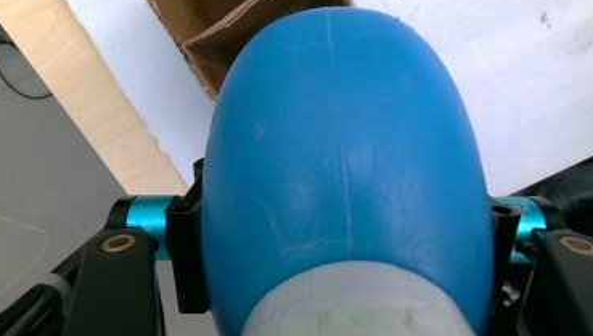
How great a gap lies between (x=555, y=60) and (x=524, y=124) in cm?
6.9

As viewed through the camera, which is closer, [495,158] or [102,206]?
[495,158]

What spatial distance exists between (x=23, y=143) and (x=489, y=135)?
3.988 ft

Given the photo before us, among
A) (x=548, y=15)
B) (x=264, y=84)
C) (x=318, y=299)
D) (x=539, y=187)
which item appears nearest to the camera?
(x=318, y=299)

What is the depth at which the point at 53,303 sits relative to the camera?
6.8 cm

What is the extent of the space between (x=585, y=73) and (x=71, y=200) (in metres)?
1.25

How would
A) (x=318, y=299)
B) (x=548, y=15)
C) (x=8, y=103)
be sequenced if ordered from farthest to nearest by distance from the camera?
(x=8, y=103) → (x=548, y=15) → (x=318, y=299)

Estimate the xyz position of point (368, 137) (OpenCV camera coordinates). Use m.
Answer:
(0.015, -0.006, 0.071)

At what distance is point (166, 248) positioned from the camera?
0.09m

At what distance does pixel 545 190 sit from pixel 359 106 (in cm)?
60.2

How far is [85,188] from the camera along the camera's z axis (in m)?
1.07

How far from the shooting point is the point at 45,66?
0.39 metres

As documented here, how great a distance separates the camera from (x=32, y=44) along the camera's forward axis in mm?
380

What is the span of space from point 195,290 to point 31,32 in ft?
1.41

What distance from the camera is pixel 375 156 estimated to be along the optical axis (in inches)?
2.74

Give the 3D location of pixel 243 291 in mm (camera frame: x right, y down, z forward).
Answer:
(-10, 25, 69)

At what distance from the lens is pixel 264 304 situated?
63mm

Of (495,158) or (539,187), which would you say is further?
(539,187)

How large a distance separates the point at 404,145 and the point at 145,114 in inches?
14.59

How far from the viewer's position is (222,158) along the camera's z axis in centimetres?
7.7

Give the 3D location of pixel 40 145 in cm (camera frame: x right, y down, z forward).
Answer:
(-76.3, -6.7, 103.3)

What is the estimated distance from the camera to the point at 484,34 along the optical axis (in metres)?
0.35

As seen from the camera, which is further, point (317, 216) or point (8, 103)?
point (8, 103)
